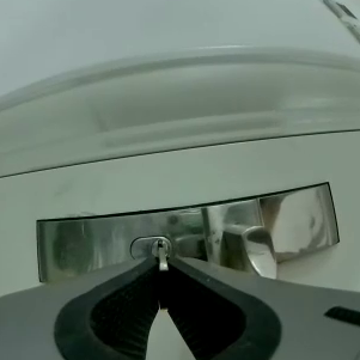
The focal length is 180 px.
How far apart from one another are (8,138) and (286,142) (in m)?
0.328

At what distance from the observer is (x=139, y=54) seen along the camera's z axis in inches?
6.72

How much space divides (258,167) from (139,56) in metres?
0.174

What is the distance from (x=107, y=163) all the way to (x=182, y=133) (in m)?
0.083

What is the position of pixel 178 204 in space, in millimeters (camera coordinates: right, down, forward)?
(-1, 23, 167)

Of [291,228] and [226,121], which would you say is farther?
[226,121]

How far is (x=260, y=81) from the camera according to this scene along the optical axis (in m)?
0.178

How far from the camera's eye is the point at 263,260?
0.337 feet

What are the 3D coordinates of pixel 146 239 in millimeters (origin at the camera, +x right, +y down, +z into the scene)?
(-29, 54, 156)

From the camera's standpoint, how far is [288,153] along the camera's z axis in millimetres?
181

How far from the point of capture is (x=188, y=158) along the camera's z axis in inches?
6.94

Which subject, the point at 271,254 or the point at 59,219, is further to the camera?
the point at 59,219

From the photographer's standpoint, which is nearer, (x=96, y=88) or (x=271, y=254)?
(x=271, y=254)

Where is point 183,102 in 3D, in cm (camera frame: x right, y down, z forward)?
(0.5, -7.9, 17.5)

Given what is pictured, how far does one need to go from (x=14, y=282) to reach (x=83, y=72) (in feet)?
0.852

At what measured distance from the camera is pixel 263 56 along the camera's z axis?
0.574 ft

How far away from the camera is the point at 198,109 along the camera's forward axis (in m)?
0.177

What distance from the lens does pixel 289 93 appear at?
182mm

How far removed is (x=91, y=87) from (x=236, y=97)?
6.15 inches

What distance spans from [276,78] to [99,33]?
0.234 meters

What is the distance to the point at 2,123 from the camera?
15.9 centimetres
